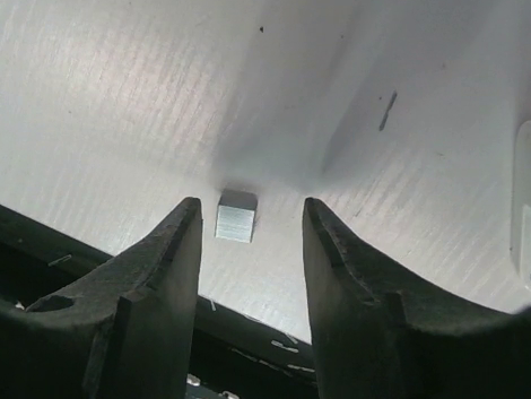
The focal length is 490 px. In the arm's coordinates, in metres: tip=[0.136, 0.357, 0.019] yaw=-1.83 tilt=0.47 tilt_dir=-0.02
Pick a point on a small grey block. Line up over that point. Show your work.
Small grey block: pixel (237, 201)
Spot straight below the gripper: (256, 185)
Offset right in the picture ≈ -0.007 m
Offset up in the picture ≈ -0.006 m
Picture right, in the arm's axes = (cos(yaw), sin(yaw)) = (cos(-1.83), sin(-1.83)) = (-0.256, -0.967)
Picture up, in the arm's axes = (-sin(yaw), cos(yaw)) = (0.967, -0.256)
Move = offset right × picture right + offset up × picture up = -0.007 × (-0.256, -0.967) + (-0.006) × (0.967, -0.256) = (-0.004, 0.008) m
New position = tip + move = (0.136, 0.357) + (-0.004, 0.008) = (0.132, 0.365) m
Distance to move = √((-0.004)² + 0.008²) = 0.009 m
Lined up to begin with (within 0.02 m)? 0.009 < 0.02, so yes
